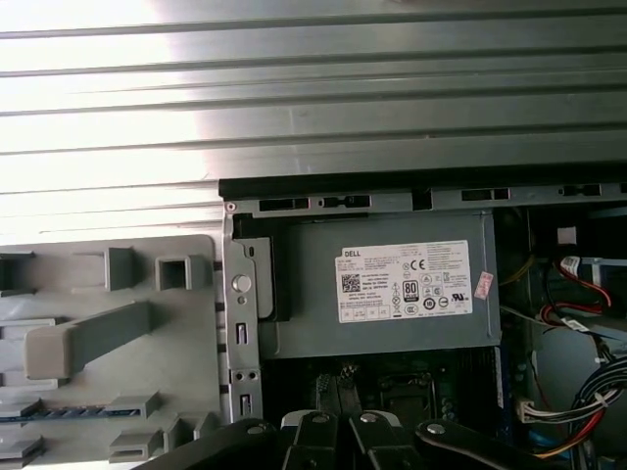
farther item, the surface at (x=153, y=414) vs the surface at (x=321, y=282): surface at (x=153, y=414)
the surface at (x=136, y=392) z-depth (inches): 14.4
the surface at (x=378, y=113) distance from viewpoint (inches): 15.1
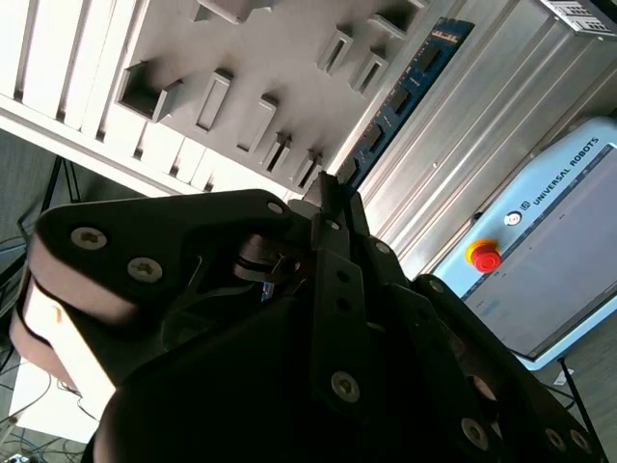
farther item, the surface at (x=66, y=23) vs the surface at (x=94, y=339): surface at (x=66, y=23)
the surface at (x=189, y=355) z-depth (inches): 2.6
the surface at (x=370, y=351) distance from viewpoint (inches): 3.1
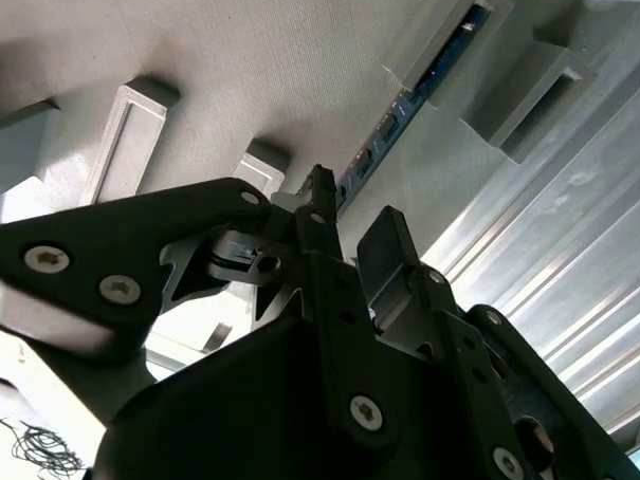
farther item, the surface at (x=350, y=397) vs the surface at (x=339, y=134): surface at (x=339, y=134)
the surface at (x=227, y=220) z-depth (inches): 4.1
the surface at (x=503, y=13) distance from viewpoint (inches): 4.6
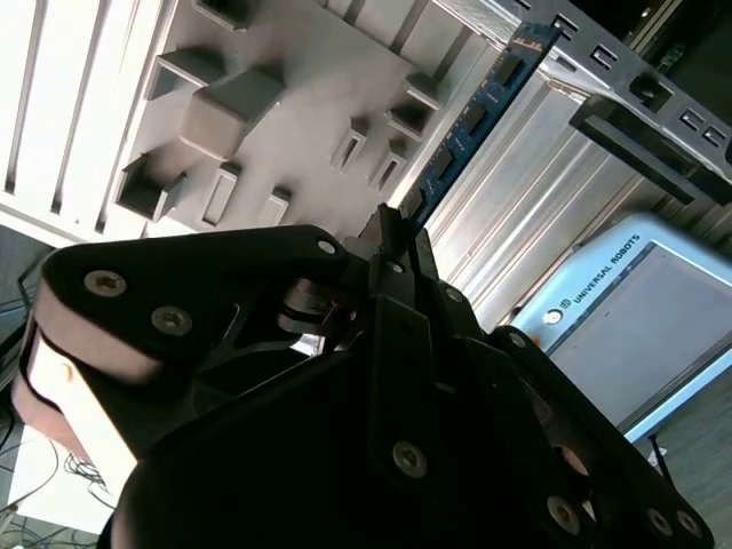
farther item, the surface at (x=558, y=522) vs the surface at (x=53, y=149): surface at (x=53, y=149)
the surface at (x=506, y=116) z-depth (inches): 14.4
the surface at (x=555, y=402) distance from viewpoint (inches): 4.2
